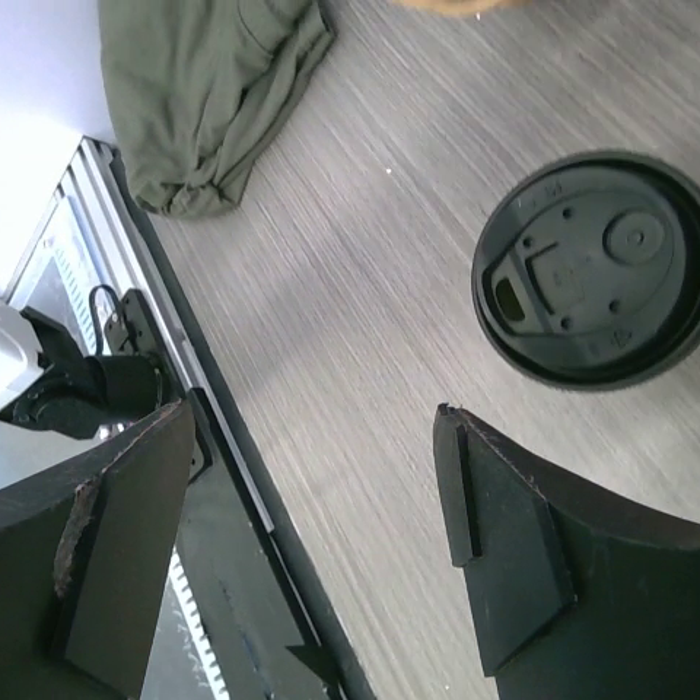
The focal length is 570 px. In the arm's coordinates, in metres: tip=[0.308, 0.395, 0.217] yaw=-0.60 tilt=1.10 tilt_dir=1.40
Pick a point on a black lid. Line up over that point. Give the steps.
Black lid: pixel (603, 269)
Going straight down, the gripper lands at: (558, 404)
Gap right in the picture ≈ 0.049 m
Gap up in the picture ≈ 0.049 m
Picture right, in the arm's axes = (cos(yaw), sin(yaw)) = (cos(-0.60), sin(-0.60)) = (0.825, -0.565)
Picture up, in the arm's axes = (-sin(yaw), cos(yaw)) = (0.565, 0.825)
Move = gap right × picture right + gap up × picture up = 0.049 × (0.825, -0.565) + 0.049 × (0.565, 0.825) = (0.068, 0.013) m
New position = tip + move = (0.308, 0.395) + (0.068, 0.013) = (0.376, 0.408) m
Length of the move = √(0.068² + 0.013²) = 0.069 m
Lined up before the move (within 0.02 m)? 0.069 ≥ 0.02, so no
